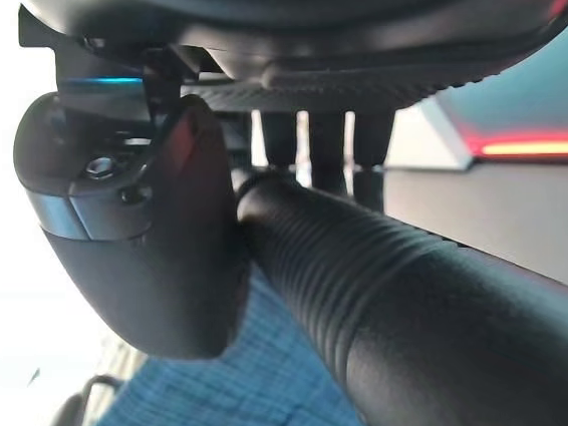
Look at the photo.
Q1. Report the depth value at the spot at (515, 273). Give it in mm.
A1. approx. 58 mm

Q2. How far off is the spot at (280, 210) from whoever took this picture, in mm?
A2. approx. 96 mm

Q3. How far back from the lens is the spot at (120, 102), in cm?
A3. approx. 6.6 cm

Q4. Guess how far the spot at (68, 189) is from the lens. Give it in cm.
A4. approx. 6.3 cm

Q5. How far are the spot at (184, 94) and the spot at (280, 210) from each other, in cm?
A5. approx. 4.3 cm

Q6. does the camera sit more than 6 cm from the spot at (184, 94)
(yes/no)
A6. yes

